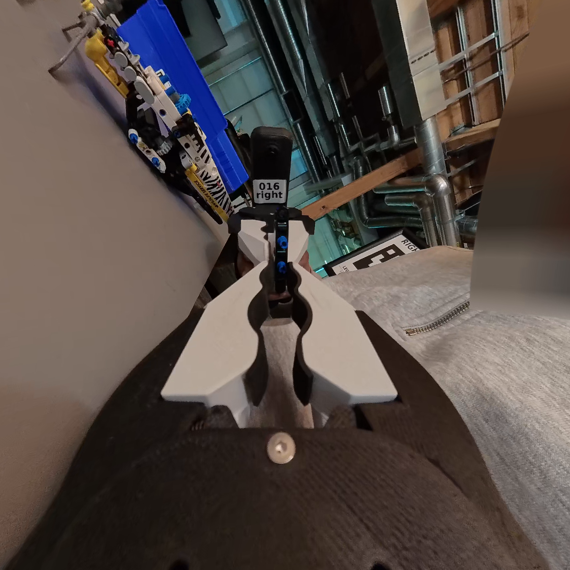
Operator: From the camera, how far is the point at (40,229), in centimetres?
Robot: 8.6 cm
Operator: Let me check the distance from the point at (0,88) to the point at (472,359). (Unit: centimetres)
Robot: 28.1 cm
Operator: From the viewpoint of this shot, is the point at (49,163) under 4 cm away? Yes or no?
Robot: no
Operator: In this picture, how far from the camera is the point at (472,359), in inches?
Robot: 6.1 in
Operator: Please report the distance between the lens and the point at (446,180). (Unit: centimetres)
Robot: 232.8 cm
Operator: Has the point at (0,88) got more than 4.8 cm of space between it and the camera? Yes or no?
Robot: yes
